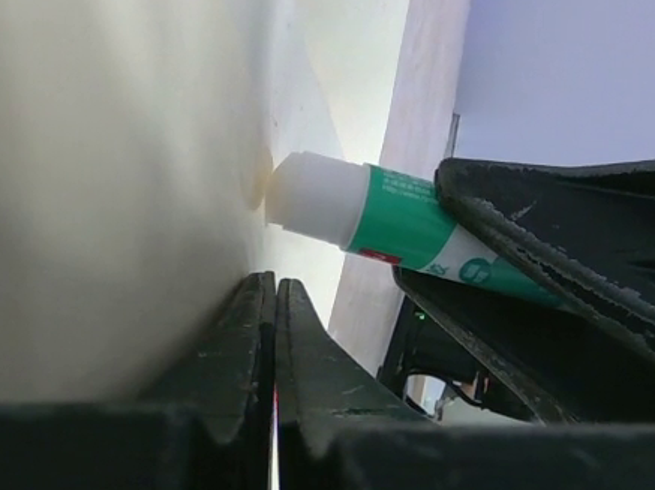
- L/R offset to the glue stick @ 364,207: Right 18 mm.
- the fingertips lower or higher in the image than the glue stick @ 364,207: Lower.
